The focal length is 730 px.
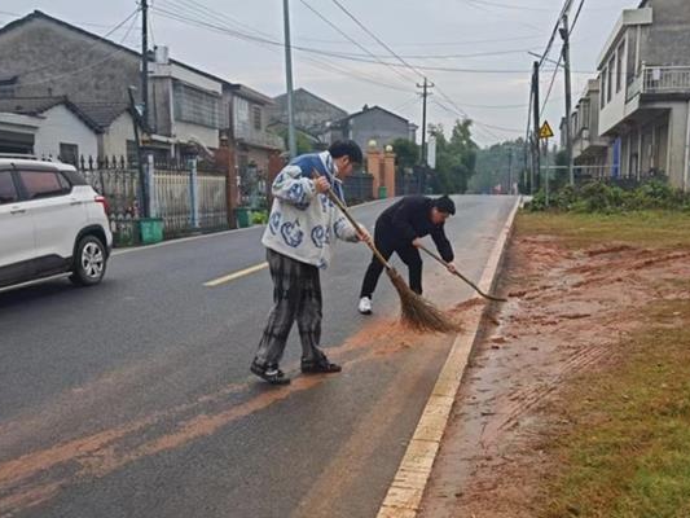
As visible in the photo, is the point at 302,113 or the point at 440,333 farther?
the point at 302,113

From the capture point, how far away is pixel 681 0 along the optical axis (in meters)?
27.8

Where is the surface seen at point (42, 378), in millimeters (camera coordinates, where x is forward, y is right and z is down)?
(5256, -2120, 841)

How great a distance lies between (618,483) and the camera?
3.11 metres

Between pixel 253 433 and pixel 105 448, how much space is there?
2.59ft

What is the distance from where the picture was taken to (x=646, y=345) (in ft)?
18.1

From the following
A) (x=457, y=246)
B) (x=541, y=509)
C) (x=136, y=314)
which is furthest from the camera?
(x=457, y=246)

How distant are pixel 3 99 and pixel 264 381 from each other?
3054 cm

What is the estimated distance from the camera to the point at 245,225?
67.6 feet

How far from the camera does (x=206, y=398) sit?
190 inches

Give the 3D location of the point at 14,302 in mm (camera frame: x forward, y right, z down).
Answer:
(8158, -3578, 472)

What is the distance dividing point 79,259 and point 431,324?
4.83 metres

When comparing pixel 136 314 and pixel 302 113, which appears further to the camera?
pixel 302 113

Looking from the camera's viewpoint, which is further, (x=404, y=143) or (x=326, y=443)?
(x=404, y=143)

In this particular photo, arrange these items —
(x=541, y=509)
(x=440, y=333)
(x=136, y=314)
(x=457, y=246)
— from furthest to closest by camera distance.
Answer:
(x=457, y=246) > (x=136, y=314) > (x=440, y=333) > (x=541, y=509)

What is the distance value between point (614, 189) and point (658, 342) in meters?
19.5

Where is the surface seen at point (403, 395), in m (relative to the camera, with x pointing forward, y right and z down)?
(4.89, 0.40, 0.92)

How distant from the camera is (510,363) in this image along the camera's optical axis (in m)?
5.59

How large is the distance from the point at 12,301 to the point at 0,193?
3.92 feet

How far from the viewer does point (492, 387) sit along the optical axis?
499 centimetres

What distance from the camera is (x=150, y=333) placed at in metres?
6.61

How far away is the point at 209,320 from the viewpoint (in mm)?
7104

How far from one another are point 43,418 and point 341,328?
3009mm
